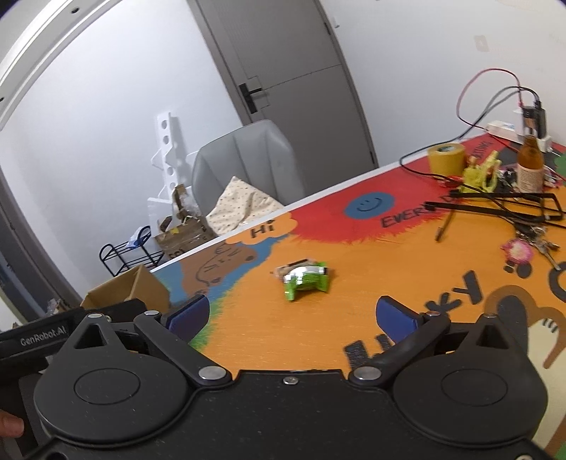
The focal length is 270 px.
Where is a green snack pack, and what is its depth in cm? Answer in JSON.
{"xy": [311, 277], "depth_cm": 33.9}
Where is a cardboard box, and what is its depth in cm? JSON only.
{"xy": [136, 283], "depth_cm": 34.0}
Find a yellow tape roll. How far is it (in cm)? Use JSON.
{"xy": [446, 159], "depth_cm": 41.7}
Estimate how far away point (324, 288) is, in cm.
33.6
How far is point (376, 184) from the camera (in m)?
0.529
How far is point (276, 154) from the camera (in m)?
1.030
